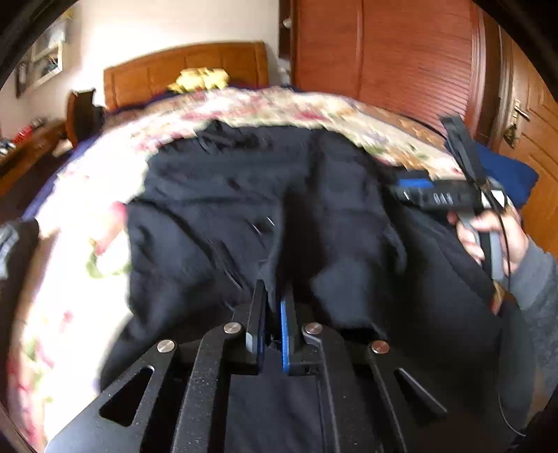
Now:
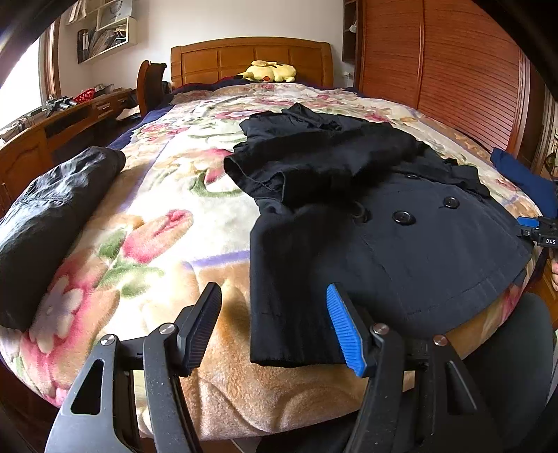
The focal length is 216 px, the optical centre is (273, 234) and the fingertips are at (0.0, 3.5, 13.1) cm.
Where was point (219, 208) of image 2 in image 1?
[99, 300]
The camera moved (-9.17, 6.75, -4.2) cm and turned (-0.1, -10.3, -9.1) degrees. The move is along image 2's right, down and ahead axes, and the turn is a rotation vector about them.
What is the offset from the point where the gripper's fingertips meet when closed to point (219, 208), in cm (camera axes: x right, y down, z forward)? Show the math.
In image 1: (99, 300)
Lens distortion: too large to triangulate
Depth ≈ 22.7 cm
Right of the camera = (x - centre x) × depth / focal length = (219 - 273) × 22.7 / 216 = -5.7 cm
Down from the camera = (y - centre y) × depth / focal length = (208 - 234) × 22.7 / 216 = -2.7 cm
Offset = (right, down, depth) - fingertips = (-5.7, -2.7, 22.7) - (0.0, 3.5, 13.1) = (-5.7, -6.2, 9.6) cm
Between the fingers? no
